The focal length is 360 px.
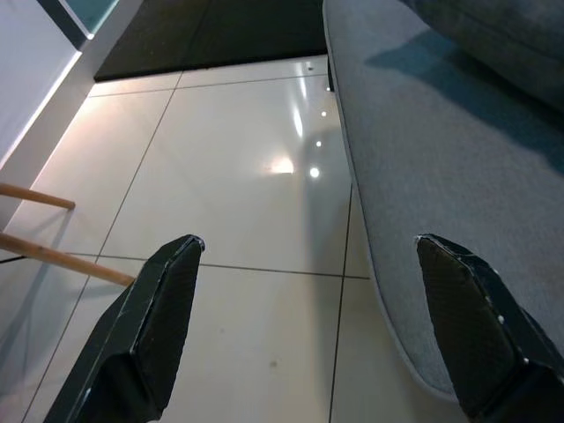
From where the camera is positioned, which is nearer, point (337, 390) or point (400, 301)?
point (400, 301)

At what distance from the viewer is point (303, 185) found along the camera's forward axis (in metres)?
0.831

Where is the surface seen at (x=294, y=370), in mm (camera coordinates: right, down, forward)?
(15, 272, 603)

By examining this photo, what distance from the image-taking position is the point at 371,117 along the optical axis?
37.7cm

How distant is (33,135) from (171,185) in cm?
48.6

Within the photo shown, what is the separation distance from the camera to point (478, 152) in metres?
0.306

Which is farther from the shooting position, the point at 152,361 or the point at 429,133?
the point at 429,133

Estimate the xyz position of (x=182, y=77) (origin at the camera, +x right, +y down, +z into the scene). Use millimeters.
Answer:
(-323, -406, 1131)

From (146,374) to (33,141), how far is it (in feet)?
3.974

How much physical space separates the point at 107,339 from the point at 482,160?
312 millimetres

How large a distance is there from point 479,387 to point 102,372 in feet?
0.247

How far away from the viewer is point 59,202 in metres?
0.925

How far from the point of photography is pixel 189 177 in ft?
2.956

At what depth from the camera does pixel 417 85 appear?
363 mm

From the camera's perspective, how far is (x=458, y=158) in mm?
309

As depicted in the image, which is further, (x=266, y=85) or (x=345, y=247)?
(x=266, y=85)

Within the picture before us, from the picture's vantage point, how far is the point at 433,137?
32.6cm

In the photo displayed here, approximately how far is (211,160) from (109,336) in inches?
34.11

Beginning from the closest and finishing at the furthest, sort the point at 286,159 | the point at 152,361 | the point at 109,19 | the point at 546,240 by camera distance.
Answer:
the point at 152,361 → the point at 546,240 → the point at 286,159 → the point at 109,19

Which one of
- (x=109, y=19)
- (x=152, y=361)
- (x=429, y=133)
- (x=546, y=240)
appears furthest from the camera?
(x=109, y=19)

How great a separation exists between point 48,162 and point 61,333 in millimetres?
523

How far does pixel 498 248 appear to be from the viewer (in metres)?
0.257

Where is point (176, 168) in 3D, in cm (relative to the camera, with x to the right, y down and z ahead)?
(-27.9, -9.9, 92.3)
